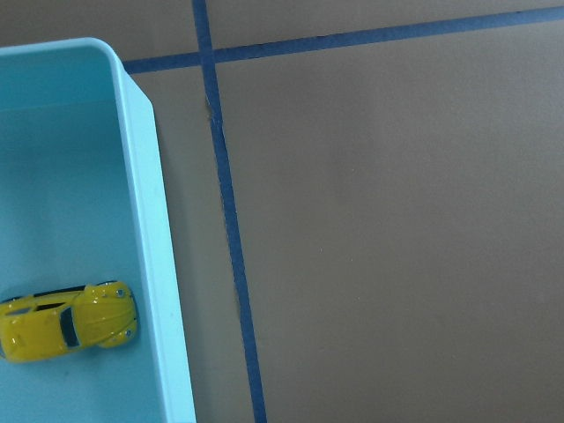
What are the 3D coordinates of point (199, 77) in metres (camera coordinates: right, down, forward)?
(-0.065, -0.102, 0.315)

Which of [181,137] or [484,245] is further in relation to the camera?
[484,245]

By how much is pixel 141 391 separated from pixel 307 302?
153 millimetres

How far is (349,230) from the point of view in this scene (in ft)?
1.09

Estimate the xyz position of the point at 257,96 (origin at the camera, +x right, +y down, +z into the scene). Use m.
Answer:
(-0.020, -0.089, 0.319)

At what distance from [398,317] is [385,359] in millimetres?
37

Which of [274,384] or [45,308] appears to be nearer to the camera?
[45,308]

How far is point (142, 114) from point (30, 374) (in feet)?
0.75

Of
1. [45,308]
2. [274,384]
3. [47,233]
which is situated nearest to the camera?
[45,308]

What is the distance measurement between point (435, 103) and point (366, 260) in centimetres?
13.9

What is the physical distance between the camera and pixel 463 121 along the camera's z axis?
331 mm

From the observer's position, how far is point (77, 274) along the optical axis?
0.32 m

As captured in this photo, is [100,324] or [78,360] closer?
[100,324]

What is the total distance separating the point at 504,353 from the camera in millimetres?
350

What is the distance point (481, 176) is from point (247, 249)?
0.20m

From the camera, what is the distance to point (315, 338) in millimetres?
339

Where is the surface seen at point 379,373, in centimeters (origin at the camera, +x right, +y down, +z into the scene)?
(8.1, 13.8, 34.4)

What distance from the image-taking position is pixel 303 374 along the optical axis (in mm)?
340

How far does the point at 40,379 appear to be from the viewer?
1.062 feet

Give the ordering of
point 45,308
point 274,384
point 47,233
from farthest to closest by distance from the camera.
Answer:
point 274,384 > point 47,233 > point 45,308

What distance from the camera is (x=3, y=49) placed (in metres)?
0.21

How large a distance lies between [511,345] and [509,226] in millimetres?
103

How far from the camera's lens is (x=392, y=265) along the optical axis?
0.34 metres
